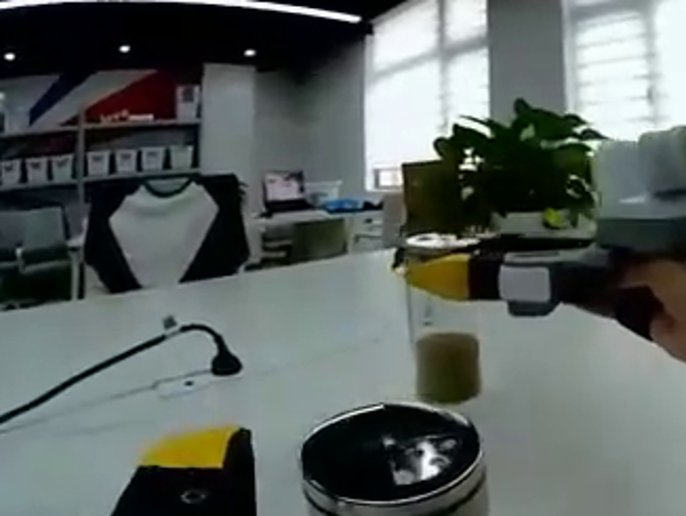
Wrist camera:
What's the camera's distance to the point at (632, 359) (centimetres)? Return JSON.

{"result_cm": 39}

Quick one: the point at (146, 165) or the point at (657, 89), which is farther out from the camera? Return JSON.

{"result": "point at (146, 165)"}

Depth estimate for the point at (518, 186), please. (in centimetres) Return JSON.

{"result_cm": 83}

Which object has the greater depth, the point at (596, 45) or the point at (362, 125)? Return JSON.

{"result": "point at (362, 125)"}

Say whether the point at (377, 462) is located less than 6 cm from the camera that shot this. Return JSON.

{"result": false}

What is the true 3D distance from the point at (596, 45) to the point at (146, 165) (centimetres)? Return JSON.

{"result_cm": 435}

